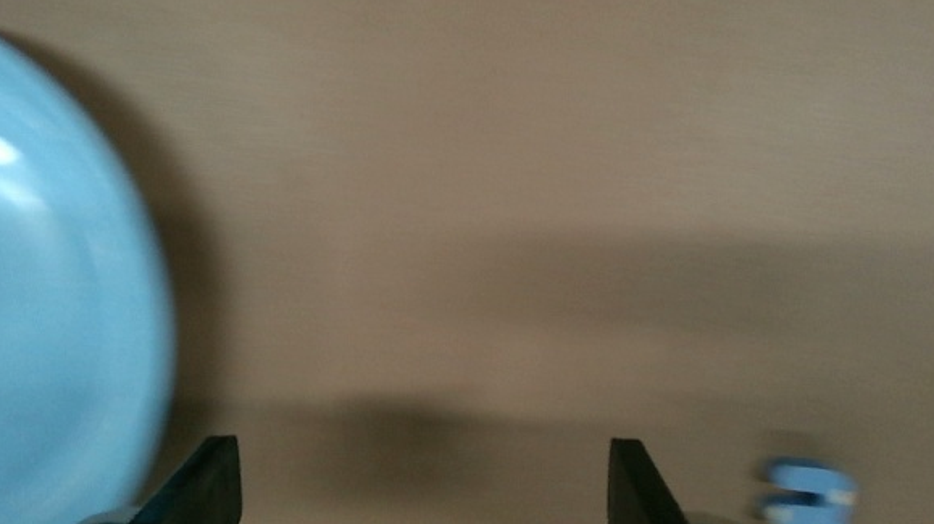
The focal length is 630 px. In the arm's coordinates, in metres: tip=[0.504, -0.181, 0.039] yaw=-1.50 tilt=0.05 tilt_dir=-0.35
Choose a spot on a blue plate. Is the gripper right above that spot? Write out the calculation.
Blue plate: at (55, 286)
Spot straight below the gripper: (430, 415)
Gap right in the picture ≈ -0.120 m
Gap up in the picture ≈ 0.047 m
Picture right, in the arm's axes = (cos(yaw), sin(yaw)) = (cos(-1.50), sin(-1.50)) = (0.071, -0.997)
Picture up, in the arm's axes = (-sin(yaw), cos(yaw)) = (0.997, 0.071)
Move = gap right · picture right + gap up · picture up = -0.120 · (0.071, -0.997) + 0.047 · (0.997, 0.071) = (0.038, 0.123) m
Target = tip + move = (0.504, -0.181) + (0.038, 0.123) = (0.542, -0.058) m
Distance to move = √(0.038² + 0.123²) = 0.129 m
Lined up (within 0.02 m)? 0.129 ≥ 0.02, so no
